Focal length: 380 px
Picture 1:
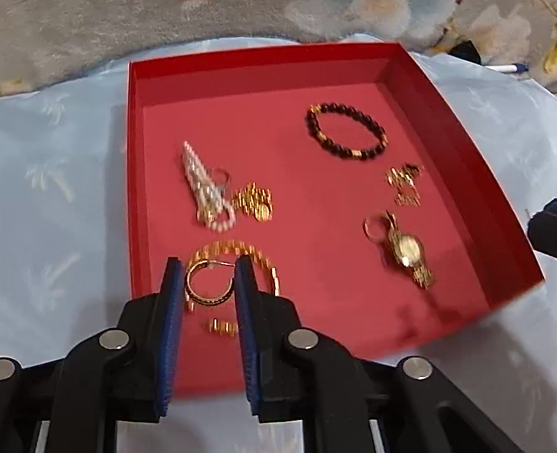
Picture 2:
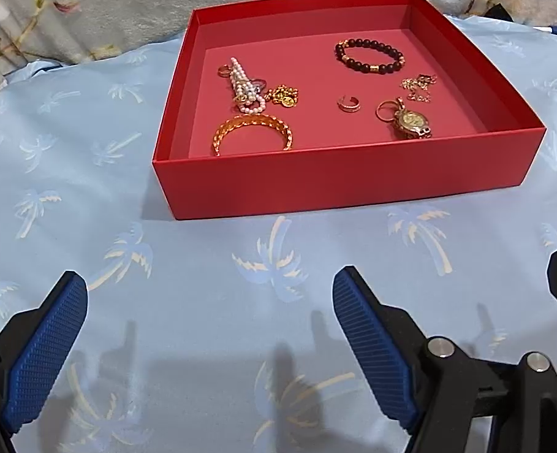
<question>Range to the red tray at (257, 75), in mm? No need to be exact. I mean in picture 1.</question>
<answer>The red tray at (257, 75) sits about 300 millimeters away.</answer>
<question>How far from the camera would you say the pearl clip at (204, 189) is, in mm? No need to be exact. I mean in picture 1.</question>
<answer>The camera is 247 millimeters from the pearl clip at (204, 189).</answer>
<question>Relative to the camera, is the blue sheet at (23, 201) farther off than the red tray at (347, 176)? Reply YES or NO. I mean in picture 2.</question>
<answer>YES</answer>
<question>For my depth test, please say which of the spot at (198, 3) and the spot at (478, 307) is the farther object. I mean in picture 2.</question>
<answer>The spot at (198, 3) is further away.</answer>
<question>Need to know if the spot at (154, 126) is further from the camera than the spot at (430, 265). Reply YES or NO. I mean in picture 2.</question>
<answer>YES</answer>
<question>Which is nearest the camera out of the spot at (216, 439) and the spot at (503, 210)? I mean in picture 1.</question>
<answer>The spot at (216, 439), I think.</answer>
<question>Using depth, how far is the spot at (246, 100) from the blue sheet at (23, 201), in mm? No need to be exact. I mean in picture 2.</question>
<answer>It comes to 195 millimeters.</answer>
